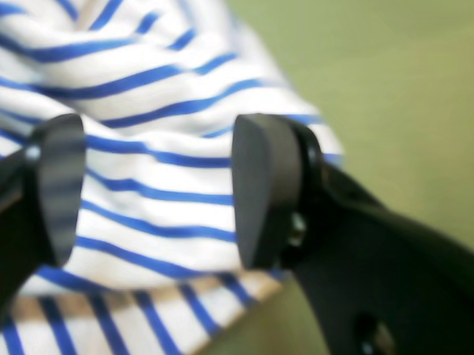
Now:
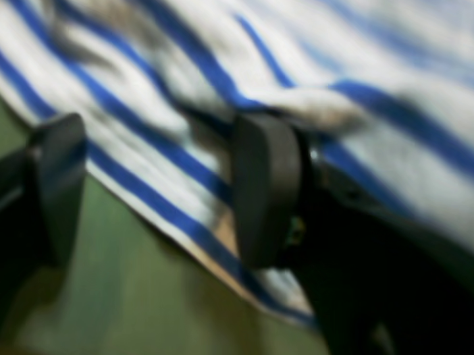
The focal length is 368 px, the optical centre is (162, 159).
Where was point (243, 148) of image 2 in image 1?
on the gripper
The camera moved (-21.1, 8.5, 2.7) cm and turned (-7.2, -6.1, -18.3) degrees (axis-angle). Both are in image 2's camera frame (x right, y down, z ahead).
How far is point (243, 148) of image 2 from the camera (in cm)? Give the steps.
In image 1: it moves with the camera, so can't triangulate
Estimated depth ≈ 10.0 cm
